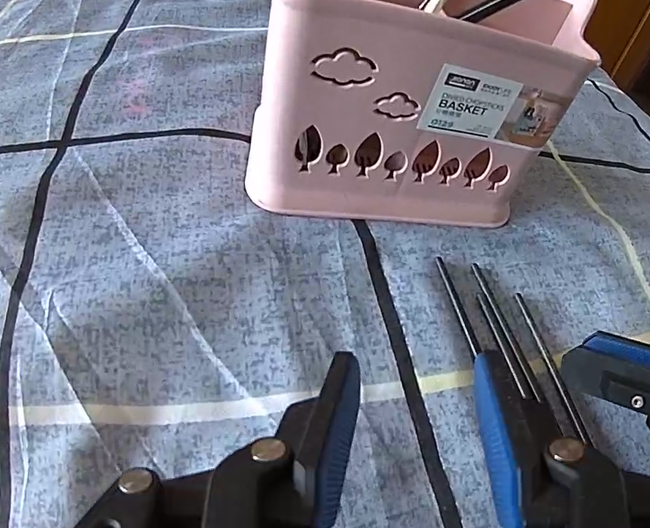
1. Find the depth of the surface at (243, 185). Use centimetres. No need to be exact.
23
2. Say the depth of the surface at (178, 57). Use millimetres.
288
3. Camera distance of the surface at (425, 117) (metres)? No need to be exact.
0.18
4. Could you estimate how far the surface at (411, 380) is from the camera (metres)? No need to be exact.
0.17
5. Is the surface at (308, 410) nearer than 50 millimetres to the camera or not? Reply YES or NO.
NO
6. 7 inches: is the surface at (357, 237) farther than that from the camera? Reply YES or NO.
YES
